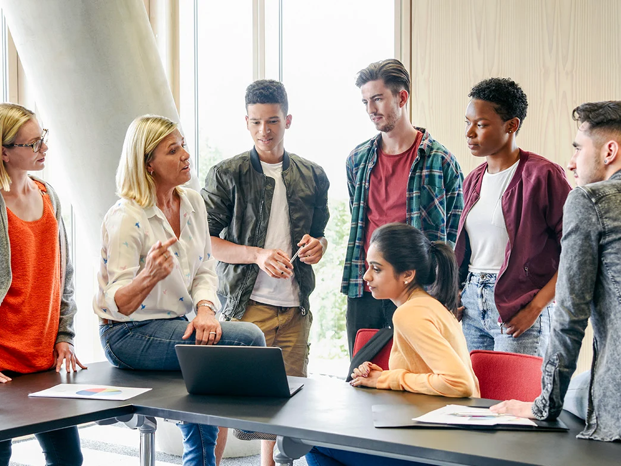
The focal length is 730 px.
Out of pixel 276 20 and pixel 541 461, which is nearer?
pixel 541 461

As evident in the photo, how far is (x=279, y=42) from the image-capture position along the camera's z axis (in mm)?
5404

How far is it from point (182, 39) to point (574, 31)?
10.0 feet

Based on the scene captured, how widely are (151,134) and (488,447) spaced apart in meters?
1.61

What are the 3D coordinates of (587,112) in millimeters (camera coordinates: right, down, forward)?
(749, -327, 1939)

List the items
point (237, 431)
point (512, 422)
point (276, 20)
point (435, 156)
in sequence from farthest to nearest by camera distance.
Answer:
point (276, 20) > point (435, 156) > point (237, 431) > point (512, 422)

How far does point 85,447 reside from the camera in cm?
445

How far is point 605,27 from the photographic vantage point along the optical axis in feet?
13.2

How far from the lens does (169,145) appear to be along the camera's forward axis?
263 centimetres

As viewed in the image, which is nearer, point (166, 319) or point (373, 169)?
point (166, 319)

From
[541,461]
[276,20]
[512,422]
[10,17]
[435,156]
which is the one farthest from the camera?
[276,20]

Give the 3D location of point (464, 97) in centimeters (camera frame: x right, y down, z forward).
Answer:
(96, -84, 448)

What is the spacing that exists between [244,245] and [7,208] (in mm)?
1106

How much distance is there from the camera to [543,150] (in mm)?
4233

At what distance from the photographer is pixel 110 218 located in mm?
2520

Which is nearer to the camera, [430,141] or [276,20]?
[430,141]

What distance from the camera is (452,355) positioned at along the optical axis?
2195 mm

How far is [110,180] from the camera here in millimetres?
4028

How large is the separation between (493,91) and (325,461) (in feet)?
5.37

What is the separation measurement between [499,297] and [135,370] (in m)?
1.39

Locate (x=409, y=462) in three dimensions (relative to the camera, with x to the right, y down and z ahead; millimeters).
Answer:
(289, 671, 2119)

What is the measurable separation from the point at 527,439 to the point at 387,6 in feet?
12.3

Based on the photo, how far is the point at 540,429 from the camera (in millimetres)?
1784
